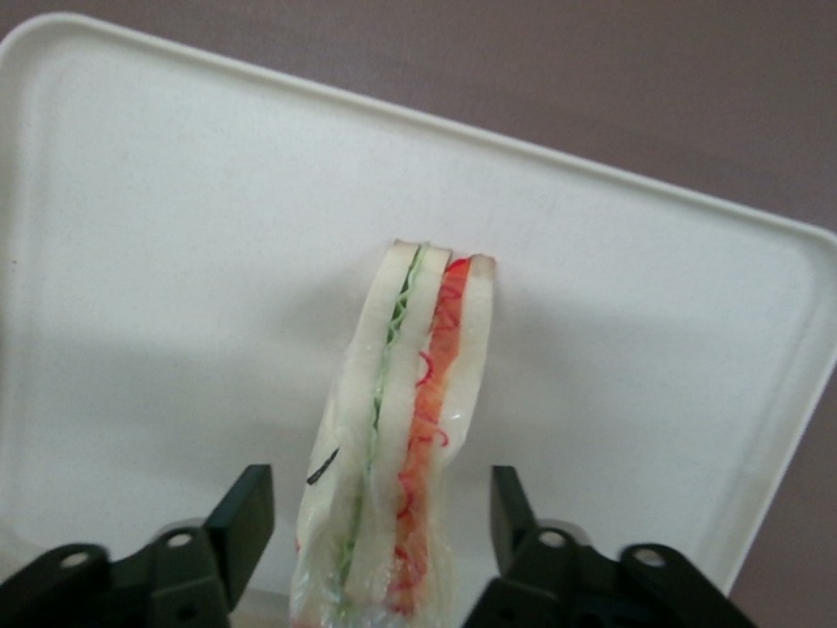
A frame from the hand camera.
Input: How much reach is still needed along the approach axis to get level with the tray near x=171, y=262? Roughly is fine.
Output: 73 mm in the pointing direction.
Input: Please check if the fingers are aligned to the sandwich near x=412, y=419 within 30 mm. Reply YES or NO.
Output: YES.
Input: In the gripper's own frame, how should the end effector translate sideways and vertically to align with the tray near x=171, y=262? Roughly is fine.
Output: The in-plane displacement from the gripper axis to the tray near x=171, y=262 amounts to 98 mm left and 67 mm up.
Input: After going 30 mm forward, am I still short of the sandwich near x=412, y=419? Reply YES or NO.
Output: NO.
